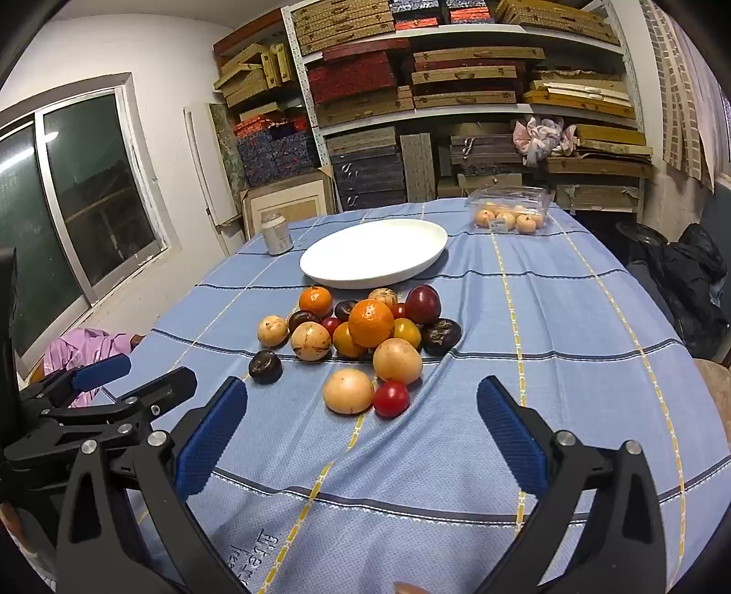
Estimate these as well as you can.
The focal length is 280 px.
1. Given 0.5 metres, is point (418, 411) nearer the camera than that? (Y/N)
Y
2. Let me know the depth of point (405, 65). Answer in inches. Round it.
44 inches
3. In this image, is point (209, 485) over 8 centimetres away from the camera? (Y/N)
Y
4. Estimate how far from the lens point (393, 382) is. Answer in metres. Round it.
0.24 metres
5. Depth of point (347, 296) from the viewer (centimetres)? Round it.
42 centimetres
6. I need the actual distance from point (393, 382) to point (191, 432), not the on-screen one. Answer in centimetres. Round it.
19 centimetres
